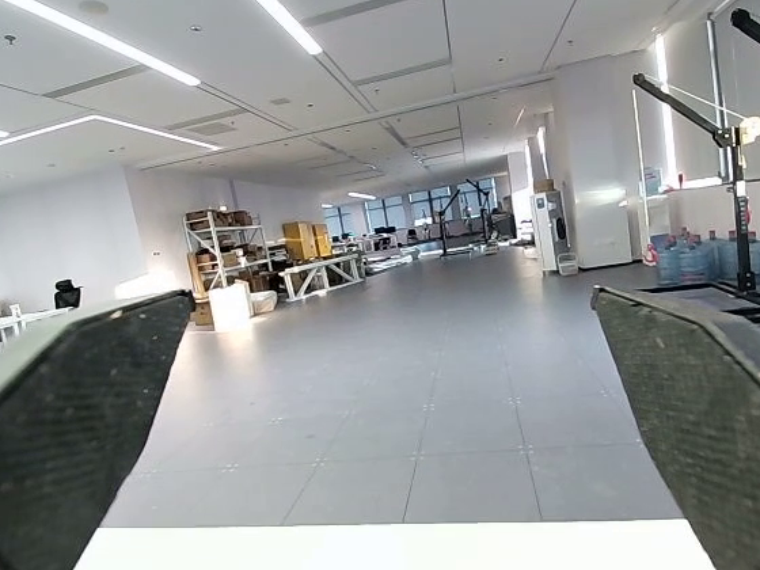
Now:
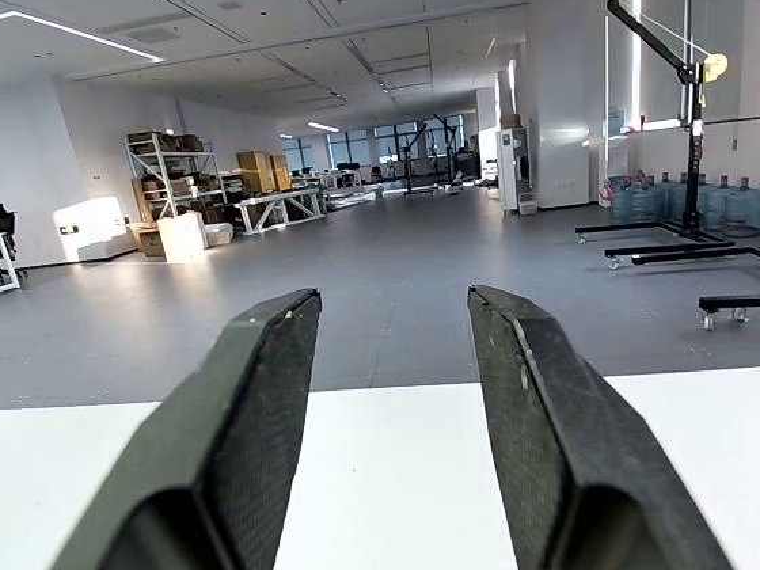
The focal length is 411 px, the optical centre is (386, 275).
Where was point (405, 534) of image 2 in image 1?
out of view
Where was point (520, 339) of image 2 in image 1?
on the gripper
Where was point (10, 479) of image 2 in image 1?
out of view
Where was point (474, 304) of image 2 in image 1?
on the gripper
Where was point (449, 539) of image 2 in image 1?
out of view
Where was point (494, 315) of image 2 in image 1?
on the gripper
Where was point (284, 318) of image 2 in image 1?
on the gripper
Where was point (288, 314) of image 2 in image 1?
on the gripper
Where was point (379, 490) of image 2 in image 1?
out of view
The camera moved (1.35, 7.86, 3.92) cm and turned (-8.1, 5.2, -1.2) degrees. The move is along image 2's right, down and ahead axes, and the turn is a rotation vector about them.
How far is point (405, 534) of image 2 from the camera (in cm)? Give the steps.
Match in image 1: out of view, so can't triangulate
Estimated depth ≈ 29.2 cm
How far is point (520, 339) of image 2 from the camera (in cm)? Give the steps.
Match in image 1: it moves with the camera, so can't triangulate
Estimated depth ≈ 6.8 cm
